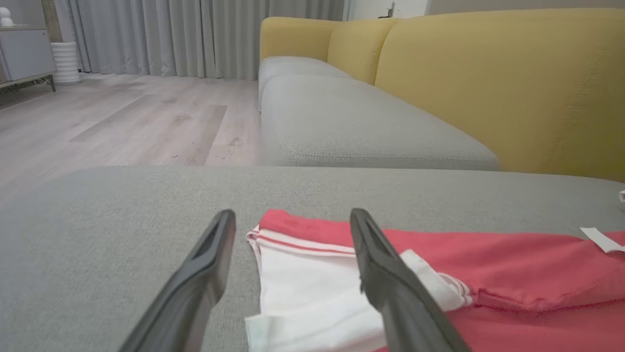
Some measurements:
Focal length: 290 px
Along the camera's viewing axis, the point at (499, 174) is 0.51 m out.
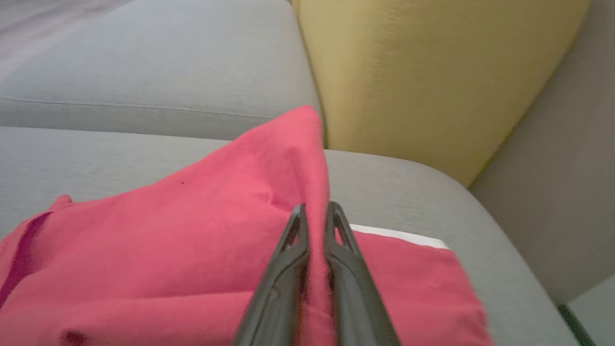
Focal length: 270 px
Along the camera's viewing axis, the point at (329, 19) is 0.62 m out.
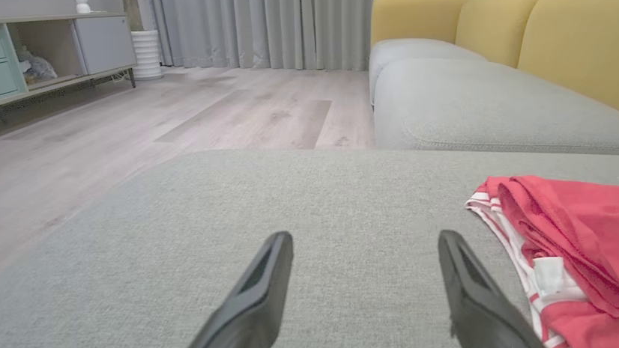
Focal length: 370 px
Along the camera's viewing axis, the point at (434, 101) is 0.81 m out.
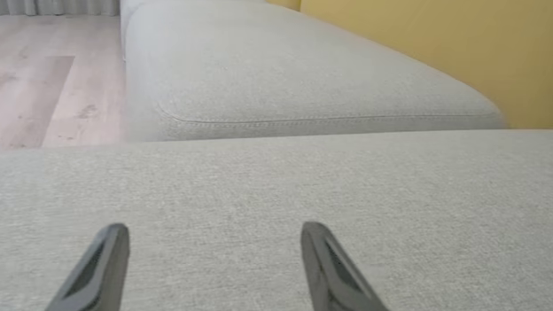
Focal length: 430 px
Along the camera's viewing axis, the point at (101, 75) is 1.88 m out.
